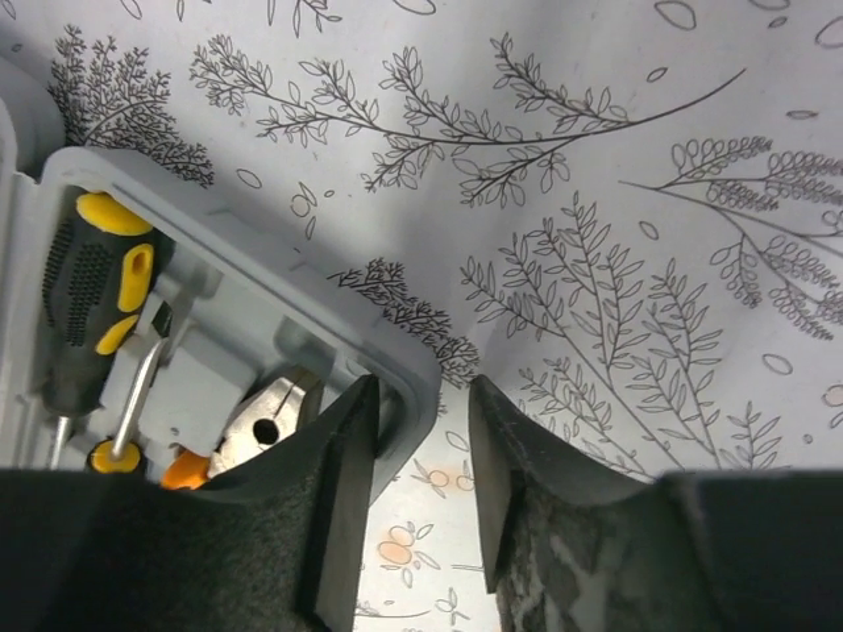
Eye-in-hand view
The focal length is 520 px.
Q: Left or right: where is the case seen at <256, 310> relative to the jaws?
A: Left.
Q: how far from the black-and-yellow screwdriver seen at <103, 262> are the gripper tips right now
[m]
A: 0.093 metres.
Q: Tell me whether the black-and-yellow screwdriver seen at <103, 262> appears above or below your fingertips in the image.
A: Above.
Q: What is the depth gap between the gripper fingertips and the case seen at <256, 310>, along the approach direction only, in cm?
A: 1.8 centimetres.
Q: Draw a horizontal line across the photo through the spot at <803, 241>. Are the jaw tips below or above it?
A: Below.
